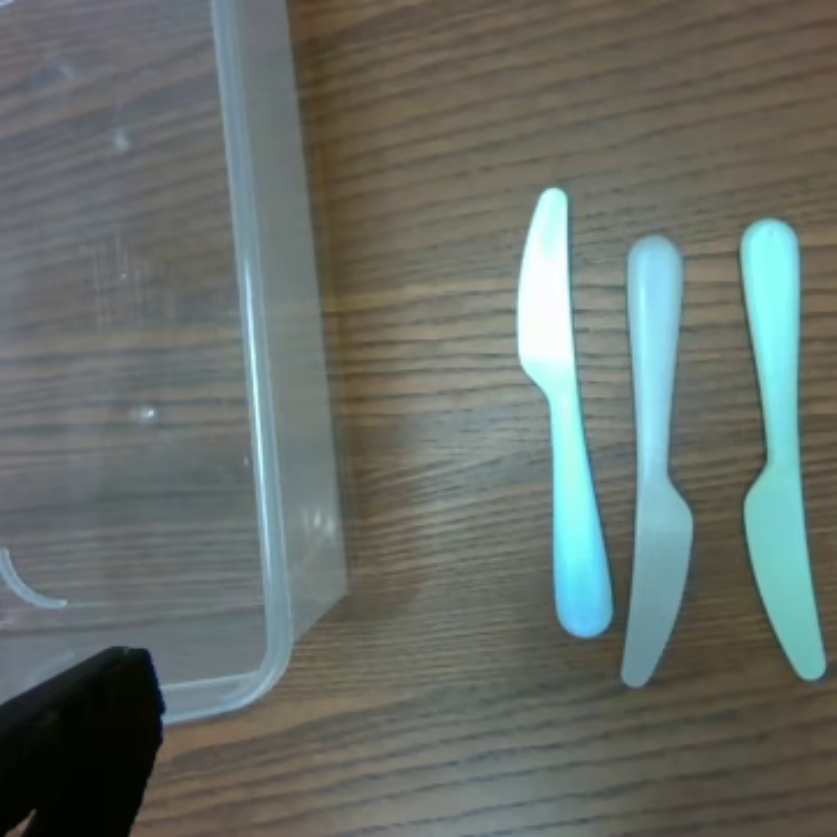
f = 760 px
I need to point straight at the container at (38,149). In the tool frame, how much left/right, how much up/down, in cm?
21 cm left / 4 cm up

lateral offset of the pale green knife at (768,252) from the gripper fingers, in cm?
10 cm right

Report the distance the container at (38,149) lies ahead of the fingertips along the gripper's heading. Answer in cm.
about 28 cm

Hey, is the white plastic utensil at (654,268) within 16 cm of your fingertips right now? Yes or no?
no

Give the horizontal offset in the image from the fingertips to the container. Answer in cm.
21 cm left

